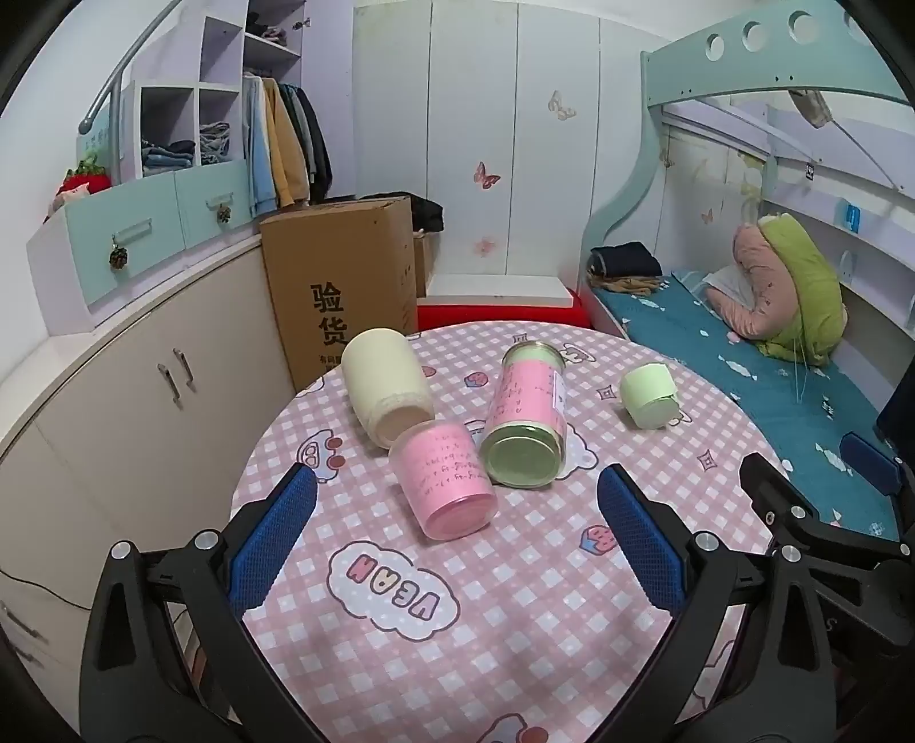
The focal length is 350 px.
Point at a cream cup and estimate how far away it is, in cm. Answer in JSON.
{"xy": [386, 379], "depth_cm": 29.4}
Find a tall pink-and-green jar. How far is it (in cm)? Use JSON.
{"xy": [529, 416], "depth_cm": 25.2}
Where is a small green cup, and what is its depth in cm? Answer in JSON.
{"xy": [649, 394], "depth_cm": 30.2}
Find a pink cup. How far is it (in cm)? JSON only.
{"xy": [446, 478], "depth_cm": 21.9}
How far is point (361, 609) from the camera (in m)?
0.18
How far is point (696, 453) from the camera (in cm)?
28.9
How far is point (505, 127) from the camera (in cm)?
130.3
